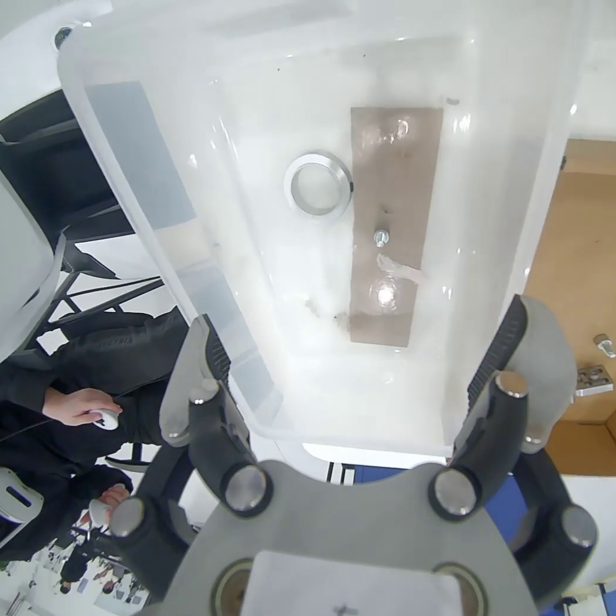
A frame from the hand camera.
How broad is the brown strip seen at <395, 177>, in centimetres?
5.8 centimetres.

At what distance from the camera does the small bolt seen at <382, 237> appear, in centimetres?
23.1 centimetres.

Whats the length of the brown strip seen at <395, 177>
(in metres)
0.214 metres.

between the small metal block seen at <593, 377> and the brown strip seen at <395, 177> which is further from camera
The small metal block.

